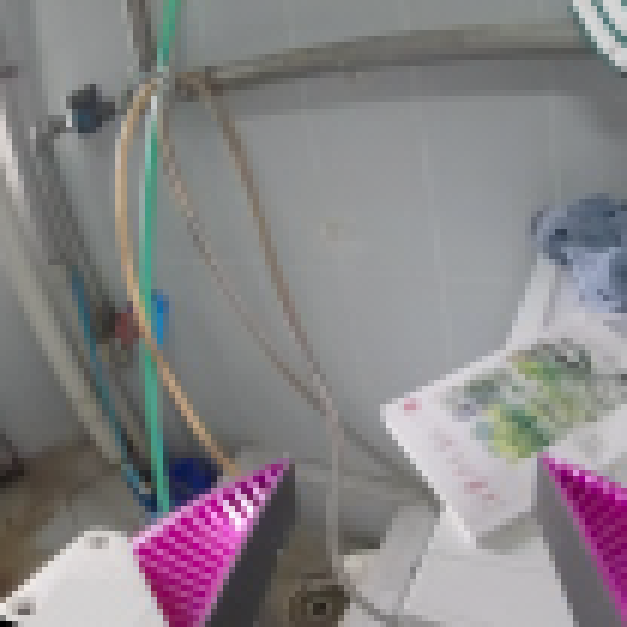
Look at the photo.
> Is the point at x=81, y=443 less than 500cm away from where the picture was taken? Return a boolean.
true
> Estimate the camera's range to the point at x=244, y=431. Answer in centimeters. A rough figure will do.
approximately 152cm
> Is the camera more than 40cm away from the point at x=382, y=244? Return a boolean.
true
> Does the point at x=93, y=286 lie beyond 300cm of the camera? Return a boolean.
false
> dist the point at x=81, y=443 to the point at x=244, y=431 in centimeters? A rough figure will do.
approximately 105cm
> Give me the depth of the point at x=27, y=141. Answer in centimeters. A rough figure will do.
approximately 142cm
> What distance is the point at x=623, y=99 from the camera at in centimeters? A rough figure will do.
approximately 57cm
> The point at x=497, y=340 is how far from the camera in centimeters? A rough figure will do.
approximately 89cm
